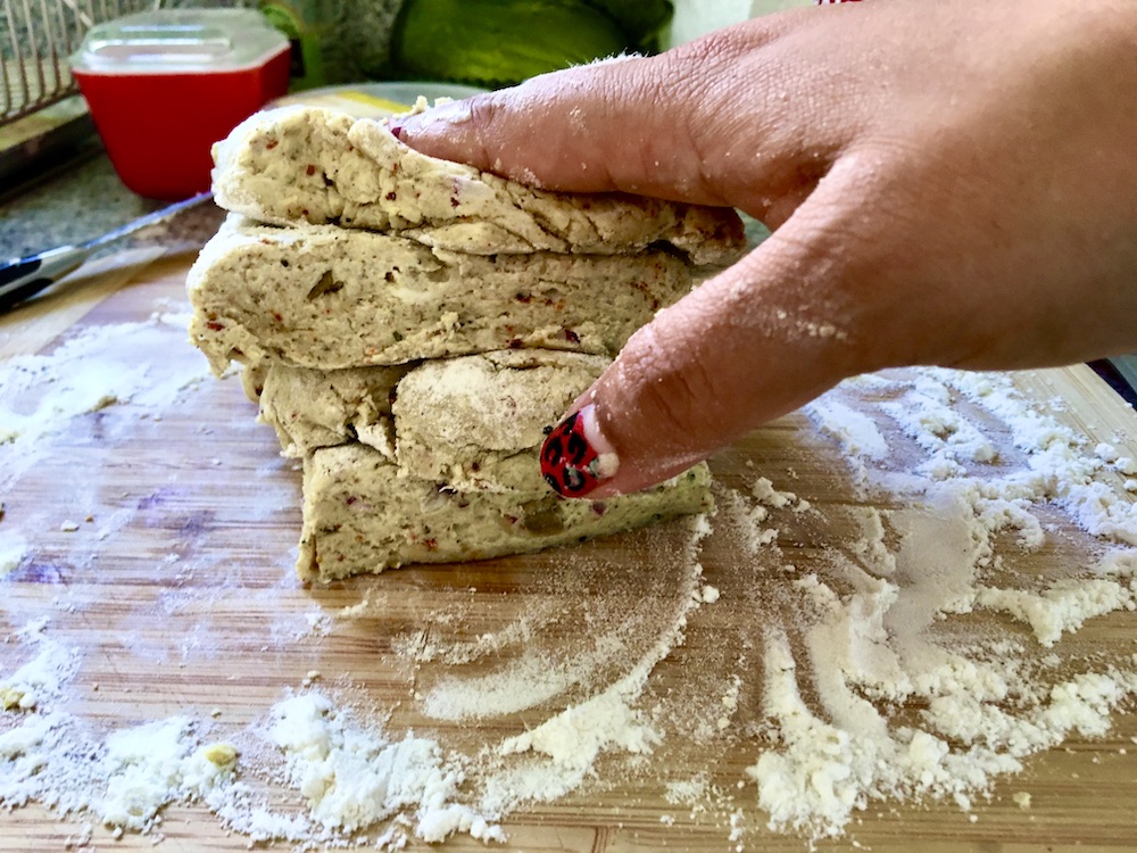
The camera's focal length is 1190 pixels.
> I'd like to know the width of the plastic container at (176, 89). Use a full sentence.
Width-wise, the plastic container at (176, 89) comes in at 0.081 meters.
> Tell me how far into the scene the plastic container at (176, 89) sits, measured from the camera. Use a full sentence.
The plastic container at (176, 89) sits 0.463 meters from the camera.
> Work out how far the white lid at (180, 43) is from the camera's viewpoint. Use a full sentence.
The white lid at (180, 43) sits 0.469 meters from the camera.
